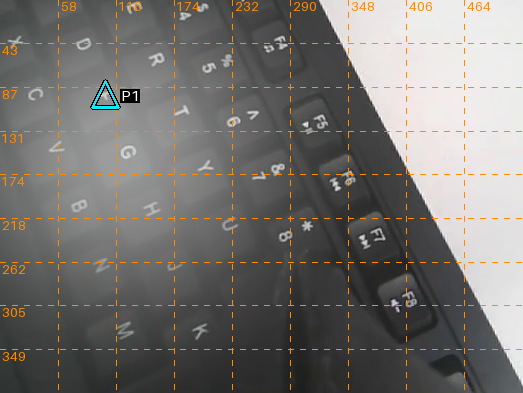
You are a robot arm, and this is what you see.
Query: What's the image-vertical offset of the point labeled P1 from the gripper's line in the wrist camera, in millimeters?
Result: Up: 38 mm.
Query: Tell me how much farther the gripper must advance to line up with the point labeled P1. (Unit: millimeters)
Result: 62 mm.
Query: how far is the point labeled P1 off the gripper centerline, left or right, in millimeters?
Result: Left: 57 mm.
